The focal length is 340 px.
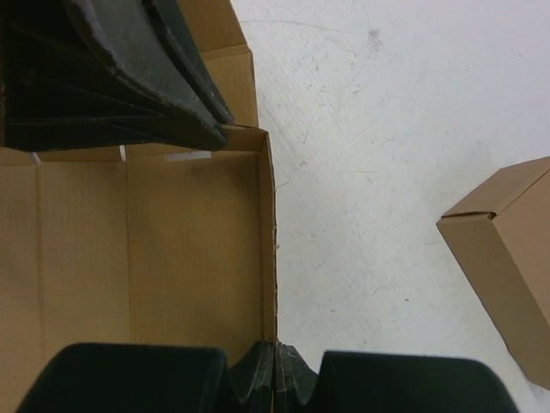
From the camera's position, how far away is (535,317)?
25.7 centimetres

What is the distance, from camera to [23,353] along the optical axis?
187mm

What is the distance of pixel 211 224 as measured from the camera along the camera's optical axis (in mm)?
195

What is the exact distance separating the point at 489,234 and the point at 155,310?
238 millimetres

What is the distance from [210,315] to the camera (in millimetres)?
193

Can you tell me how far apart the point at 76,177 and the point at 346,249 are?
0.620ft

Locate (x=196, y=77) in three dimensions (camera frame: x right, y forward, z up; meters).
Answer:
(-0.026, 0.114, 0.043)

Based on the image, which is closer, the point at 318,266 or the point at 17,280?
the point at 17,280

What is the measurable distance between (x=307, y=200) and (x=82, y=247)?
0.492 ft

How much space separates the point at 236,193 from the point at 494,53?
0.995ft

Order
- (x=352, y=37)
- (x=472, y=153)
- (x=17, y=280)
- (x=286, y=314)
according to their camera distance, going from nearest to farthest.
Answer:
(x=17, y=280) → (x=286, y=314) → (x=352, y=37) → (x=472, y=153)

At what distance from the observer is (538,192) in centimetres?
25.7

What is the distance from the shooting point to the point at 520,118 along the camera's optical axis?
0.33 metres

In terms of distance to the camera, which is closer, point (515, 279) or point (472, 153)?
point (515, 279)

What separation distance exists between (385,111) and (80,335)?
10.61 inches

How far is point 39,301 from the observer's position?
19.0 centimetres

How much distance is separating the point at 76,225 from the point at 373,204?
209 mm

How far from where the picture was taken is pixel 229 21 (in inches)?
7.23

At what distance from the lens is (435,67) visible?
0.30 metres

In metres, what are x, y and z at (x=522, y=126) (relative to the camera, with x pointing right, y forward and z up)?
(0.244, 0.328, 0.077)

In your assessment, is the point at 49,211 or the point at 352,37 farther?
the point at 352,37

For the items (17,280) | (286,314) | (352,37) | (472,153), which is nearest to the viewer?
(17,280)

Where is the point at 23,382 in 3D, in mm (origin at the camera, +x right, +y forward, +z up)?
(-138, 186, -98)
